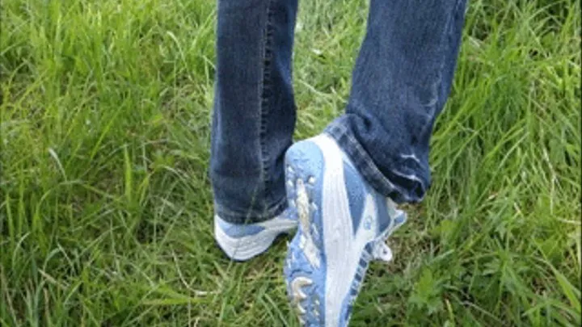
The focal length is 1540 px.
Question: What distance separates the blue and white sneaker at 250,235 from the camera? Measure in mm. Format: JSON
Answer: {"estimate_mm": 2775}

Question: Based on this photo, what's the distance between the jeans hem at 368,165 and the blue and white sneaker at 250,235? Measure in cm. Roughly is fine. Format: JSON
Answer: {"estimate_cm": 51}

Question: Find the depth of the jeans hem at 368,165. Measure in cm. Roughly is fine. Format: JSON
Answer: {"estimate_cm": 232}

